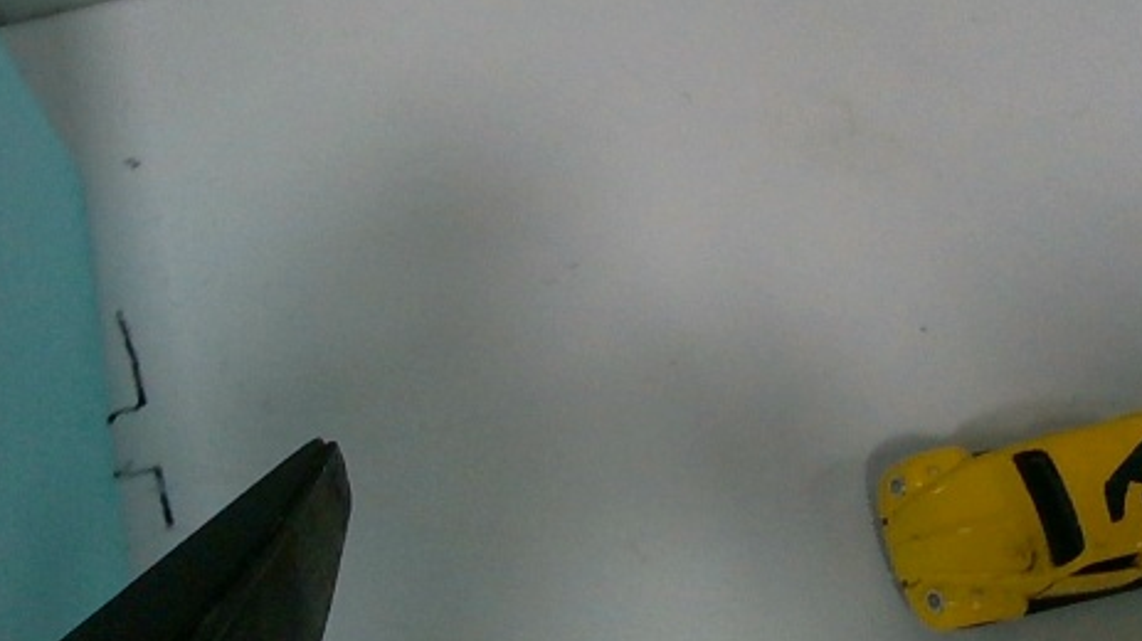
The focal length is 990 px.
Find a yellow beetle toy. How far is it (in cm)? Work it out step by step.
Pixel: (1017, 531)
Opposite edges: (1041, 438), (1070, 601)
Apparent size = sqrt((1070 - 1041)^2 + (601 - 438)^2) = 166 px
Actual size: about 4.4 cm
Distance = focal length * actual size / apparent size = 990 * 4.4 / 166 = 26.2 cm
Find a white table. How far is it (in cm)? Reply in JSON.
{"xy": [667, 129], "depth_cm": 35.7}
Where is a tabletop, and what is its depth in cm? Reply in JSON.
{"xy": [667, 203], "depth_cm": 34.1}
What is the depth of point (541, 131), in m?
0.352
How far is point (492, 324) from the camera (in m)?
0.314
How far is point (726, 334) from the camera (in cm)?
31.8
